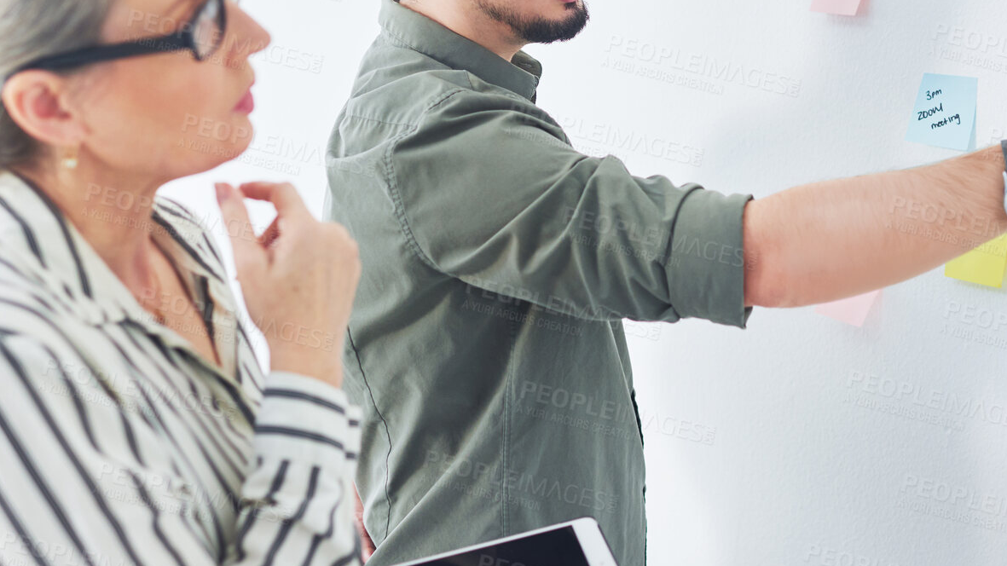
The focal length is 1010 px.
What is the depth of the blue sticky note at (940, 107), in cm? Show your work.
Edge pixels: (941, 74), (941, 147)
Physical span: about 8.0 cm
Span in the image = 147 - 74 = 73 px
Distance from the camera = focal length * physical span / span in the image = 1010 * 8.0 / 73 = 110.7 cm
